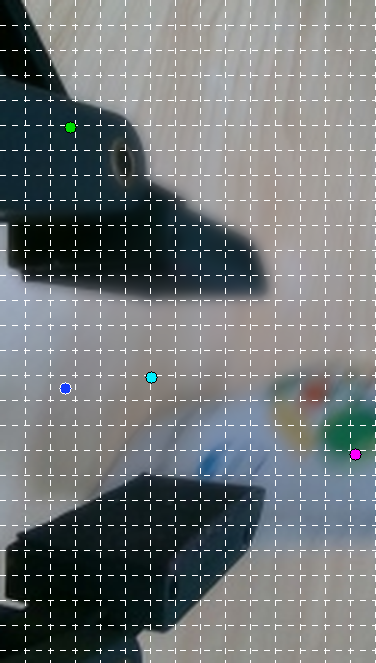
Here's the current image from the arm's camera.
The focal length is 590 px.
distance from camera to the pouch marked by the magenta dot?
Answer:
14.5 cm
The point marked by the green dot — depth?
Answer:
6.4 cm
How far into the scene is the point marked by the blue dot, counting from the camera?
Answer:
17.3 cm
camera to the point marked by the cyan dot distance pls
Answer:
19.7 cm
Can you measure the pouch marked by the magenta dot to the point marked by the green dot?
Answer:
11.1 cm
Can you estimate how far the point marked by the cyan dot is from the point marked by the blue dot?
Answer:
3.4 cm
